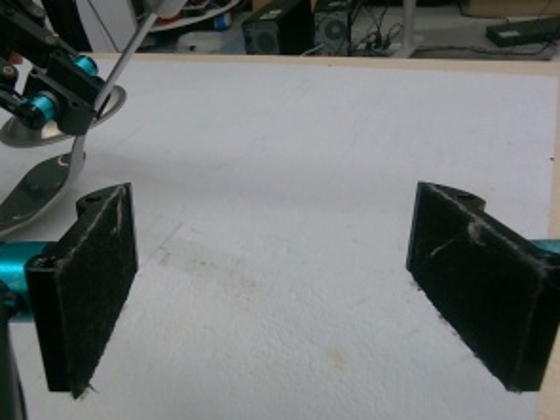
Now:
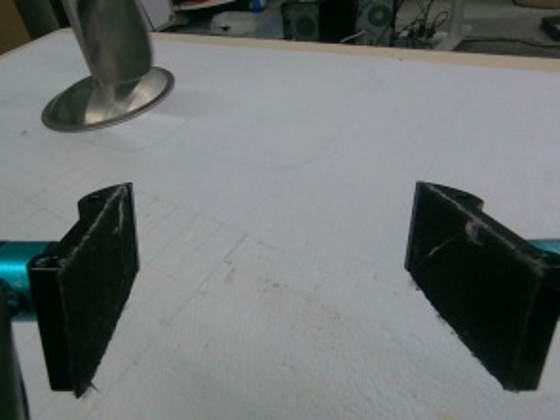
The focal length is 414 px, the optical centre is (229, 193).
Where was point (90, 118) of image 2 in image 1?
[46, 133]
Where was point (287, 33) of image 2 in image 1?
[249, 49]
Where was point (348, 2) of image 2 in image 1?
[306, 19]
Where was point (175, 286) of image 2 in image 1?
hidden
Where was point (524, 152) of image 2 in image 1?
[424, 139]
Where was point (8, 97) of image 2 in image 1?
out of view
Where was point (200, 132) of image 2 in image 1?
[146, 139]
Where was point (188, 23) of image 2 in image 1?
[156, 44]
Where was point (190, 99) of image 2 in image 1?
[140, 111]
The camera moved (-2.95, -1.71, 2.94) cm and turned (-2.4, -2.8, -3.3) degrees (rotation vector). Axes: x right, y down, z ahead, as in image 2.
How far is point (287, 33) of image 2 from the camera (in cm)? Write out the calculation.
Same point in image 1: (249, 49)
Lens distortion: small
With the camera's turn undone = (249, 49) rotated by (2.4, 2.8, 3.3) degrees = (279, 31)
Disparity in x = 279 - 287 = -8 px, too small to triangulate
Depth: about 169.7 cm
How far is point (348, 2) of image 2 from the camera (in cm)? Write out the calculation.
Same point in image 1: (306, 19)
Lens distortion: small
With the camera's turn undone = (306, 19) rotated by (2.4, 2.8, 3.3) degrees = (340, 2)
Disparity in x = 340 - 348 = -8 px, too small to triangulate
Depth: about 174.0 cm
